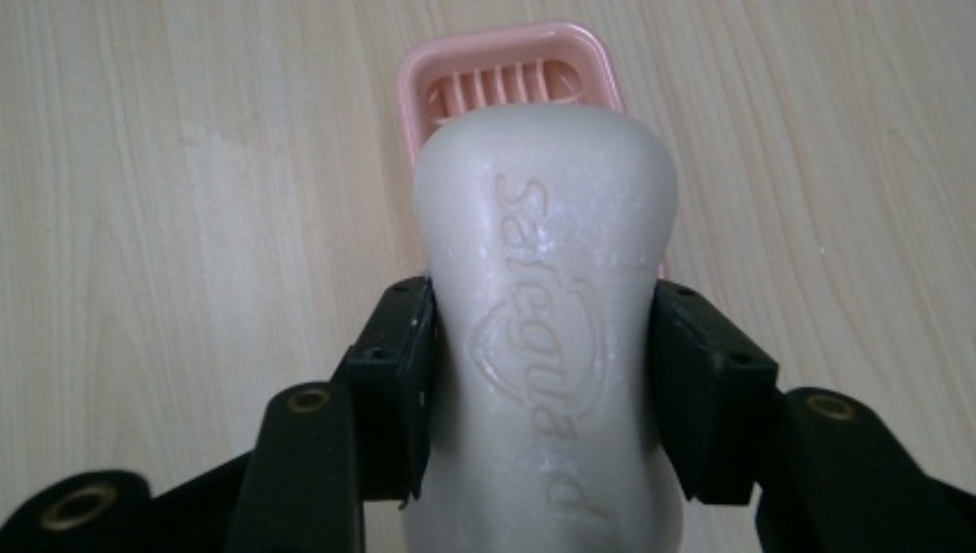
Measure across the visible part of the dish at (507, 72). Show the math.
Real size: about 8.2 cm
Opposite edges: (399, 106), (607, 57)
Size in pixels = sqrt((607 - 399)^2 + (106 - 57)^2) = 214 px
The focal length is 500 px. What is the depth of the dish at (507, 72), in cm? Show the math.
Depth = focal length * real size / size in pixels = 500 * 8.2 / 214 = 19.2 cm
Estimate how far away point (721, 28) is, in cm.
23.5
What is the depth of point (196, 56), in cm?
21.7
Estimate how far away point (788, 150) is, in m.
0.228
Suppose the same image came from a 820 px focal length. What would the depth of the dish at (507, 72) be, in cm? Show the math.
Depth = focal length * real size / size in pixels = 820 * 8.2 / 214 = 31.4 cm
